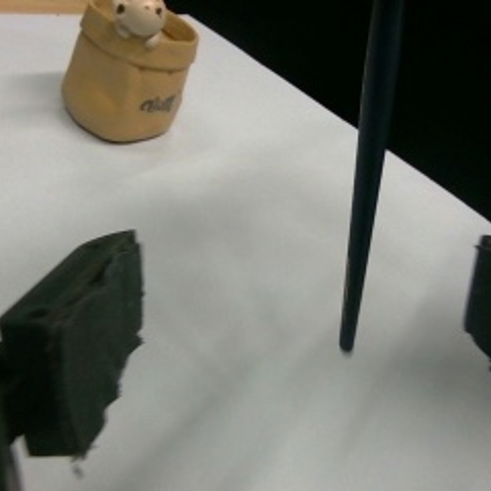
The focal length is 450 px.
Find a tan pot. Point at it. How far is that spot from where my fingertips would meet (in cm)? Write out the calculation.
Where the fingertips would meet: pixel (301, 275), depth ≈ 11.4 cm
Tan pot: pixel (123, 82), depth ≈ 28.8 cm
Forward = object depth - fingertip depth = 28.8 - 11.4 = 17.4 cm
Right of the fingertips ≈ -10.1 cm
Down from the fingertips ≈ -11.4 cm
Total distance = sqrt(forward^2 + right^2 + down^2) = sqrt(17.4^2 + (-10.1)^2 + (-11.4)^2) = 23.1 cm
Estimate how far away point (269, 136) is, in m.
0.42
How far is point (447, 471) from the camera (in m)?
0.23
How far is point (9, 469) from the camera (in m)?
0.05
